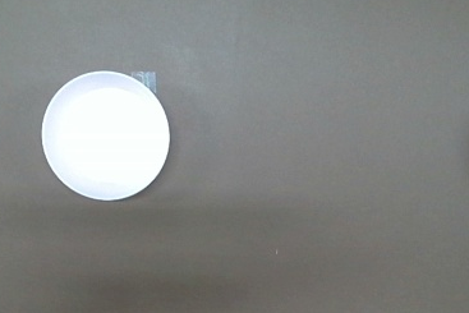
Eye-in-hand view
Question: What's the white bowl at 106,133's width? Give it in centimeters. Round it.
Answer: 12

Question: What's the camera depth reading for the white bowl at 106,133? Give it in centimeters. Round it.
Answer: 50

